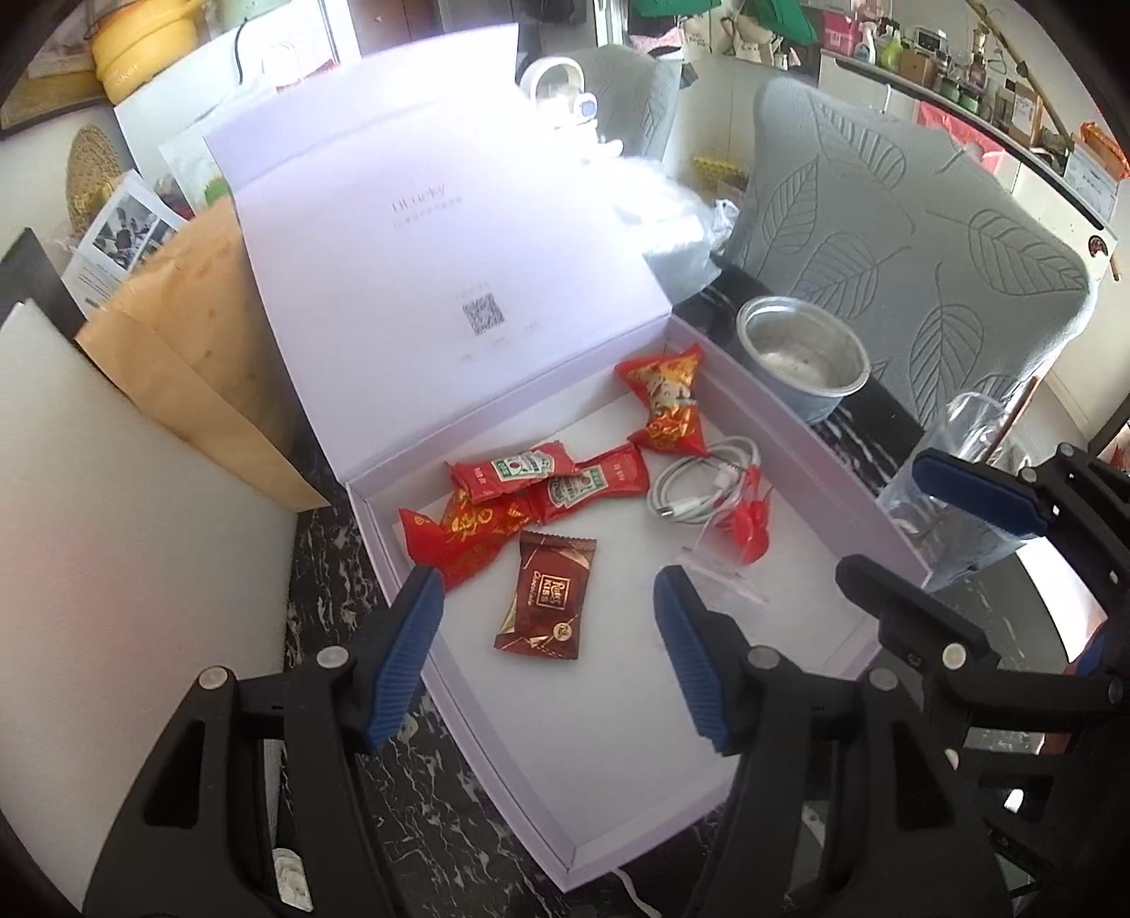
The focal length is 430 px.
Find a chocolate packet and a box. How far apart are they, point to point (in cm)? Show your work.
Chocolate packet: at (543, 619), depth ≈ 20.9 cm
Box: at (402, 393), depth ≈ 22.0 cm
Offset in the image plane ≈ 13.8 cm
Depth offset = 22.0 - 20.9 = 1.1 cm
Distance = sqrt(offset in the image plane^2 + depth offset^2) = sqrt(13.8^2 + 1.1^2) = 13.8 cm
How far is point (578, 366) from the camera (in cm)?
25.0
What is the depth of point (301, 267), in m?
0.207
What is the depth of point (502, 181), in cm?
23.6
